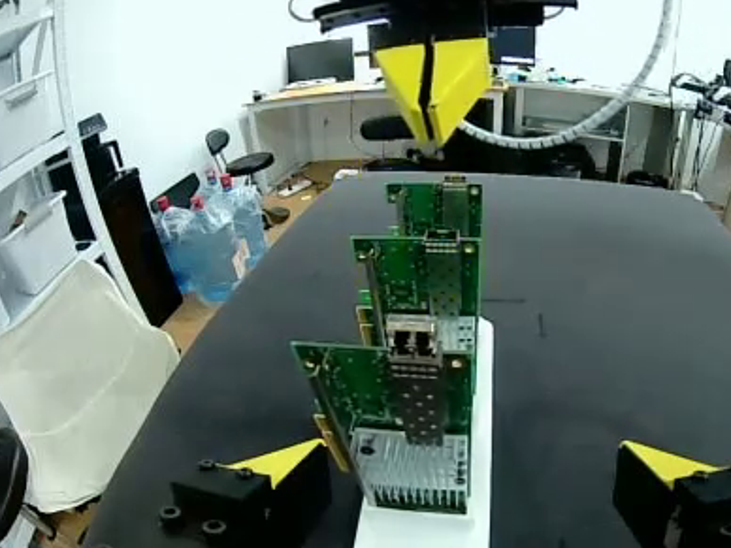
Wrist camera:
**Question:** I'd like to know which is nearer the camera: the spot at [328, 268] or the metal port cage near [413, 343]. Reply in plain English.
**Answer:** The metal port cage near [413, 343] is in front.

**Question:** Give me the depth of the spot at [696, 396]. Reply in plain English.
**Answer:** Approximately 22.8 centimetres.

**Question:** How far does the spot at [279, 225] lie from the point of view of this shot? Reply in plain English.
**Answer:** 251.4 centimetres or so.

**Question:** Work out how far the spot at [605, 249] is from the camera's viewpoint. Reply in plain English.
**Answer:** It's about 42.5 centimetres away.

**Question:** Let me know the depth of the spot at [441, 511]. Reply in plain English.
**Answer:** 18.0 centimetres.

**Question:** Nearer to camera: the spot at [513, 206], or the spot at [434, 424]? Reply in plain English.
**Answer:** The spot at [434, 424] is closest.

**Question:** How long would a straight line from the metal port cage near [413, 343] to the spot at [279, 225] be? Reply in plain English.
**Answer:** Roughly 249.2 centimetres.

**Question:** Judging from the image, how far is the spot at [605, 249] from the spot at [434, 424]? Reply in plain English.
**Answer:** Roughly 41.2 centimetres in a straight line.

